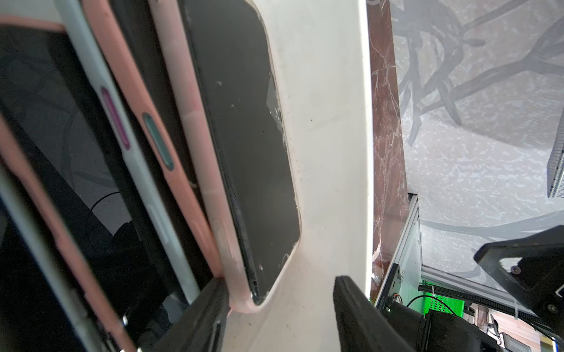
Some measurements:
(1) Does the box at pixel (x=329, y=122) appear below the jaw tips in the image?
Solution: no
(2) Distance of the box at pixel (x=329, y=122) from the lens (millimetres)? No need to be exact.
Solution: 133 mm
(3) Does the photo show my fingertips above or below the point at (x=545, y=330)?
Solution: above
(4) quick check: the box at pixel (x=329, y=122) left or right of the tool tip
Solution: right
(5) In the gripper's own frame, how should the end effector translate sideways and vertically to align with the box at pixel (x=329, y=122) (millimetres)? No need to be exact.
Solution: right 33 mm, up 58 mm
